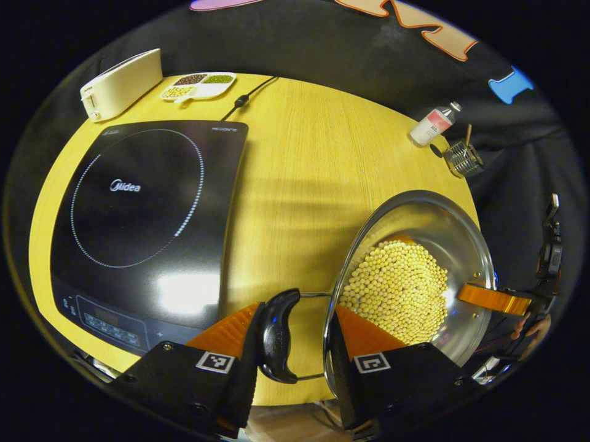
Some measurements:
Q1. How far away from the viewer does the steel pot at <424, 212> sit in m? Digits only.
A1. 0.177

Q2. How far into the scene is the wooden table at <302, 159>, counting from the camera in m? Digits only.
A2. 0.289

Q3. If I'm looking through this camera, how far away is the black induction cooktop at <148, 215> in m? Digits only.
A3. 0.162

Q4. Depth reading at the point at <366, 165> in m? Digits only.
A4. 0.319

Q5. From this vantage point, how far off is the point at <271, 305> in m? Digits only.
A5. 0.122

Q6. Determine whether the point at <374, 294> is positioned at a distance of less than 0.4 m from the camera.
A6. Yes

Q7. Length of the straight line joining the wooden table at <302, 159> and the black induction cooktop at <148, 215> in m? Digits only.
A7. 0.228

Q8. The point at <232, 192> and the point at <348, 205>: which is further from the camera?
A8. point at <348, 205>

